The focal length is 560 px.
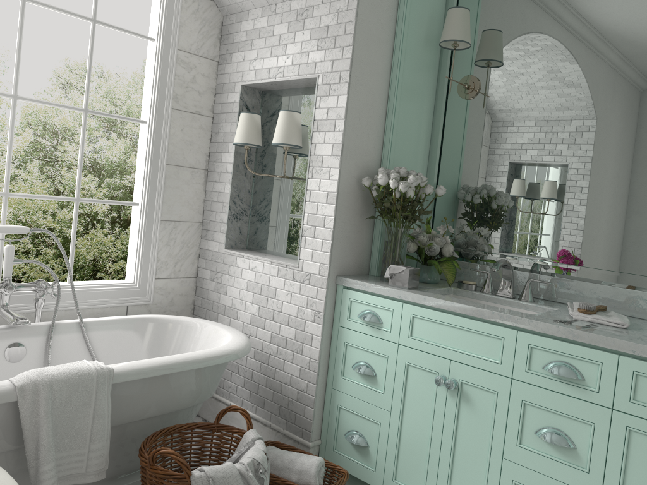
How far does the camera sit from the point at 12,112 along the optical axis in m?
2.97

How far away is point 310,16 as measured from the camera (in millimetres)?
3269

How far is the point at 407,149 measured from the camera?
3.41 meters

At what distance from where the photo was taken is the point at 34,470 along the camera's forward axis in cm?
205

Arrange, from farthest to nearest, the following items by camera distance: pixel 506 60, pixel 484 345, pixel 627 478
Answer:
pixel 506 60
pixel 484 345
pixel 627 478

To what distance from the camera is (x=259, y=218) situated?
3.76 meters

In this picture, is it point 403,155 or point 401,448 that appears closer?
point 401,448

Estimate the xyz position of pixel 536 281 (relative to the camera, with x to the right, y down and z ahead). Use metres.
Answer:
(1.10, 0.32, 2.91)

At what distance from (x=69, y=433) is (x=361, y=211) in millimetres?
1828

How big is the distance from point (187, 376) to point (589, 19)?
2.76 metres

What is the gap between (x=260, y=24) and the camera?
11.7ft

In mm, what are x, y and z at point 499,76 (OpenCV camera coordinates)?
(1039, -844, 3305)

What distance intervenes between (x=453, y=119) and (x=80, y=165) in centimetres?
226

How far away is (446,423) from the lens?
2630mm

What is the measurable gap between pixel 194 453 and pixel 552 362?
1618 mm

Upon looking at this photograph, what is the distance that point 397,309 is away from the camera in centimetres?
285

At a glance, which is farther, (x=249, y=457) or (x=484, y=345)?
(x=484, y=345)

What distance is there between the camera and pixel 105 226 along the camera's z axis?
8.70 meters

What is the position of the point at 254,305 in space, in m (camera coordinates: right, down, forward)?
(-0.43, 0.54, 3.48)

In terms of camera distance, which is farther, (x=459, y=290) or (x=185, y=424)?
(x=459, y=290)

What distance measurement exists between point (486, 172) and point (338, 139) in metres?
0.94

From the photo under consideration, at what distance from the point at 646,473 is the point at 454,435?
79cm

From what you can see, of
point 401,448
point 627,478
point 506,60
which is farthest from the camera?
point 506,60
